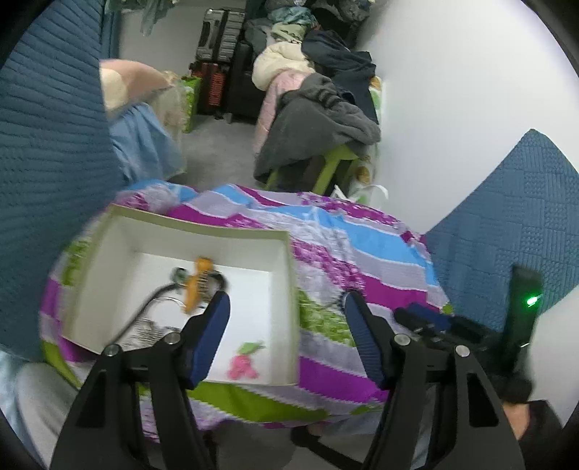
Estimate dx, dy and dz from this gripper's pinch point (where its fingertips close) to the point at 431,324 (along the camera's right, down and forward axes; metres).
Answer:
(0.140, 0.048, 0.040)

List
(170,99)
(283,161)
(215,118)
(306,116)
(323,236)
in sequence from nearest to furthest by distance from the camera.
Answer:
(323,236)
(170,99)
(306,116)
(283,161)
(215,118)

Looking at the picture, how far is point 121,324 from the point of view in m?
0.231

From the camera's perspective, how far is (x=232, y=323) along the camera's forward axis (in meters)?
0.291

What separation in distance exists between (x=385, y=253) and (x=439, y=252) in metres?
0.185

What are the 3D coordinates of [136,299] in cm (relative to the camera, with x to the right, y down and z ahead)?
(-21.7, 8.9, 26.2)

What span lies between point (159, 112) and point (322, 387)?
0.752 m

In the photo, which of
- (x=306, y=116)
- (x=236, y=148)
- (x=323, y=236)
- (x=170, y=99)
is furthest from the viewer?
(x=236, y=148)

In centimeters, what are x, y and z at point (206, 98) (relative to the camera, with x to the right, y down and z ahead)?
(-56.8, -99.8, 128.4)

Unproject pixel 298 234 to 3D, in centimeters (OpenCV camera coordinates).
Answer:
(2.2, -0.8, 41.1)

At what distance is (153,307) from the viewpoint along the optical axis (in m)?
0.265

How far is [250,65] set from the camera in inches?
42.56

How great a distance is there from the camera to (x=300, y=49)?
2.642 ft

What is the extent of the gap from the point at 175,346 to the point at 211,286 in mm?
246

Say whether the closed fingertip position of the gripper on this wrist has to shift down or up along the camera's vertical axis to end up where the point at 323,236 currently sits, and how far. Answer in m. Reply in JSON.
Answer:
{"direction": "up", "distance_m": 0.039}

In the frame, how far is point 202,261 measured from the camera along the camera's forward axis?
308 mm

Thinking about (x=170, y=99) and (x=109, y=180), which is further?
(x=170, y=99)

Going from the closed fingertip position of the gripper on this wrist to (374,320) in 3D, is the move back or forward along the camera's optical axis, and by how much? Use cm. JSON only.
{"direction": "back", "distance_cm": 4.2}

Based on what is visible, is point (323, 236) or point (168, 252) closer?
point (168, 252)

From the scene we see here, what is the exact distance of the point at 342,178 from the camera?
94.5cm

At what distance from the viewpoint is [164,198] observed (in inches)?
13.22

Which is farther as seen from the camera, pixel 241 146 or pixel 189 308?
pixel 241 146

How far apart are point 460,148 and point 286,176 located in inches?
27.78

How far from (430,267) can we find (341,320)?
318 mm

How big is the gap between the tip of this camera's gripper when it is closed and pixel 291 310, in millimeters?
102

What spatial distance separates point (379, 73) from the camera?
83.9 centimetres

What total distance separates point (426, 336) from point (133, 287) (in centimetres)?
37.5
